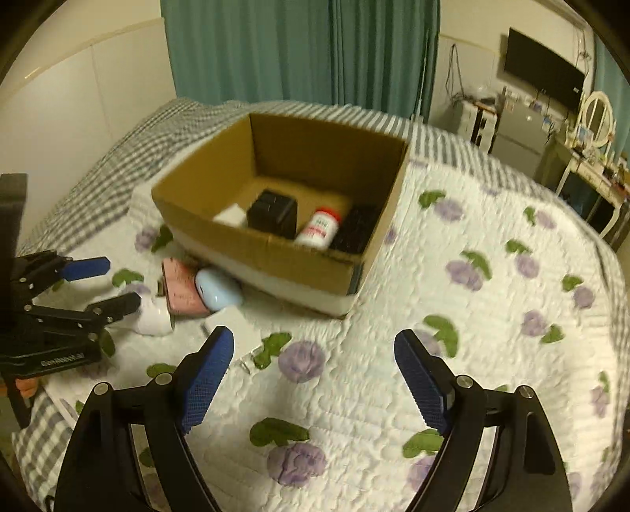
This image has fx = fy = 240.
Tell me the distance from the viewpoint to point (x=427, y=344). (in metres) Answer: Around 0.202 m.
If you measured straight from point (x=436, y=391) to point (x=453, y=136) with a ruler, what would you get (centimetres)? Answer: Somewhere around 54.9 cm.
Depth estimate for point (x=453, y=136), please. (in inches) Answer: Around 16.5 in.
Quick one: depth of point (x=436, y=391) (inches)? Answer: Depth: 2.6 in.
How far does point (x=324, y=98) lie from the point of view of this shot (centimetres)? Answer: Depth: 181.6 cm.
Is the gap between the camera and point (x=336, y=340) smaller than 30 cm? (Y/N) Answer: Y
